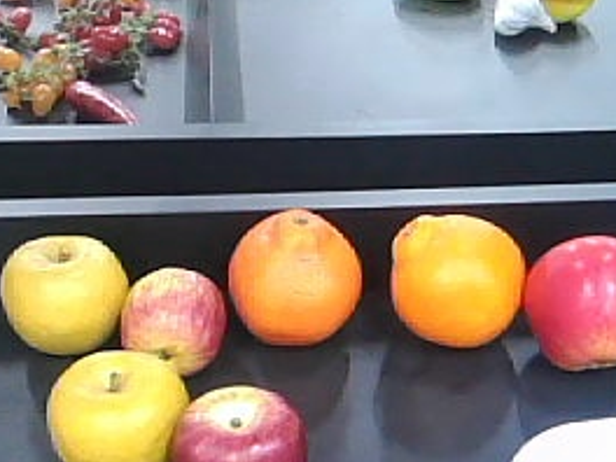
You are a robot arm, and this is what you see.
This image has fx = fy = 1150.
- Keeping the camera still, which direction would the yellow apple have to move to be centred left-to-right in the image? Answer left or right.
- Right
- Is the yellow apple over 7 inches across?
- Nope
